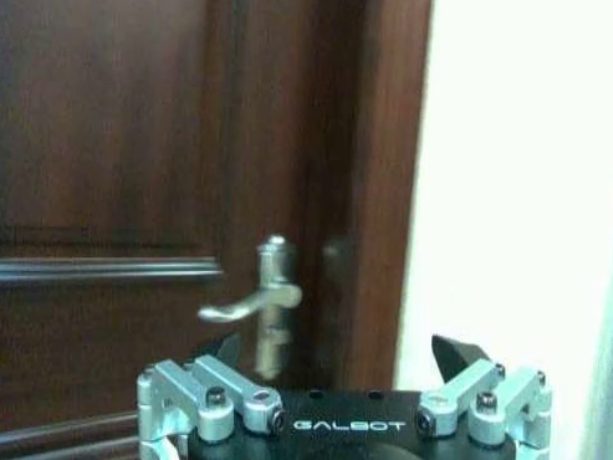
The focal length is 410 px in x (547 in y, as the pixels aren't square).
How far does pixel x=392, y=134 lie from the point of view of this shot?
The camera is separated from pixel x=392, y=134 by 18.8in.
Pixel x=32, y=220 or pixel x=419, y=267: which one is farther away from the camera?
Of the two, pixel x=32, y=220 and pixel x=419, y=267, the farther is pixel x=419, y=267.
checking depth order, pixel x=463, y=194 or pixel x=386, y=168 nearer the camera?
The nearer to the camera, of pixel x=463, y=194 and pixel x=386, y=168, is pixel x=386, y=168.
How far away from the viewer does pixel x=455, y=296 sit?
The distance from the camera to pixel x=455, y=296 is 27.4in.
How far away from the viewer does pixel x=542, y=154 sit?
Pixel x=542, y=154 appears at a camera distance of 28.2in.
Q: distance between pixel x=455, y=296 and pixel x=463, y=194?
The direct distance between pixel x=455, y=296 and pixel x=463, y=194 works out to 5.2in.
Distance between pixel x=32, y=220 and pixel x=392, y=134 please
A string stretched from pixel x=32, y=220 to pixel x=392, y=134 would measure 15.1in.
